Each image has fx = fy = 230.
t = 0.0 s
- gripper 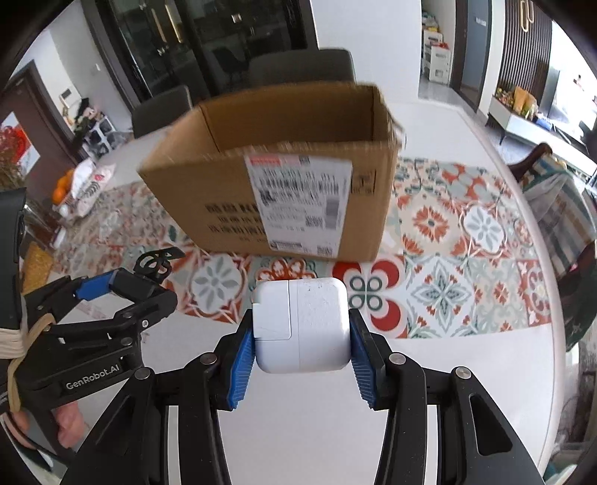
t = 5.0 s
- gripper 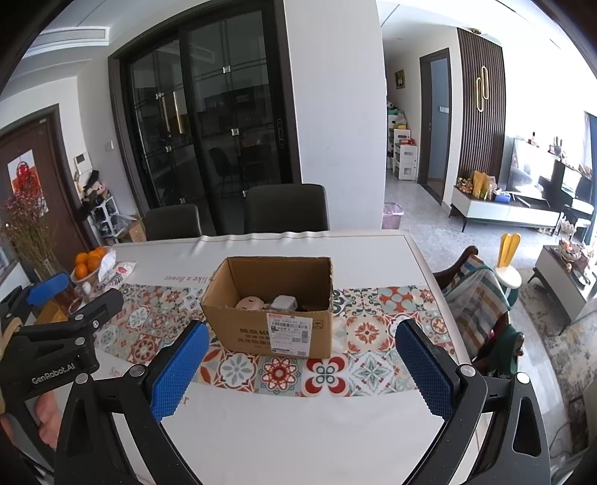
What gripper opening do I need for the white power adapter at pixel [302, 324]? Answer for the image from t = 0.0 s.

4.3 cm

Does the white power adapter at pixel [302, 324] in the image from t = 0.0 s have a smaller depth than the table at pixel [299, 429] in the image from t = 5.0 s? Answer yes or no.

Yes

